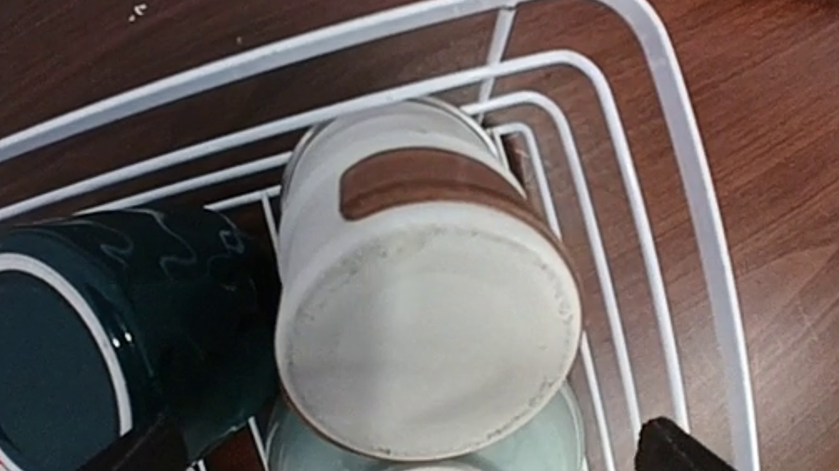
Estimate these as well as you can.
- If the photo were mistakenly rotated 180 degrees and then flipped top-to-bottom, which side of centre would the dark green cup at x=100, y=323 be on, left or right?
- right
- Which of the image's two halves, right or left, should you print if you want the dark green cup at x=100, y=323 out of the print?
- right
